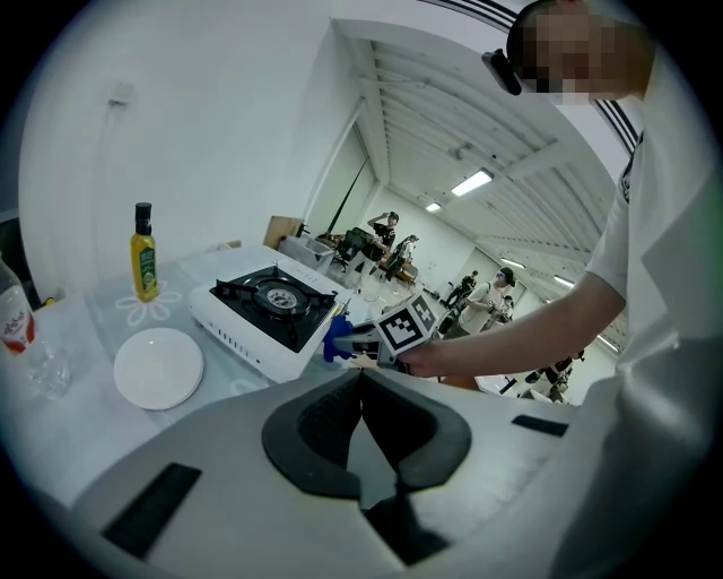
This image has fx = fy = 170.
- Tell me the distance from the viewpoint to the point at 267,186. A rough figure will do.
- about 119 cm
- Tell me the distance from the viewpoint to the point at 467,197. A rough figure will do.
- about 305 cm
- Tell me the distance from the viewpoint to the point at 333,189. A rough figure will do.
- about 272 cm
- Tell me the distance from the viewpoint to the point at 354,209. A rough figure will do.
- about 433 cm
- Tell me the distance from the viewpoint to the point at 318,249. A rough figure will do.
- about 212 cm
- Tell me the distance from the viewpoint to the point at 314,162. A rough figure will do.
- about 157 cm
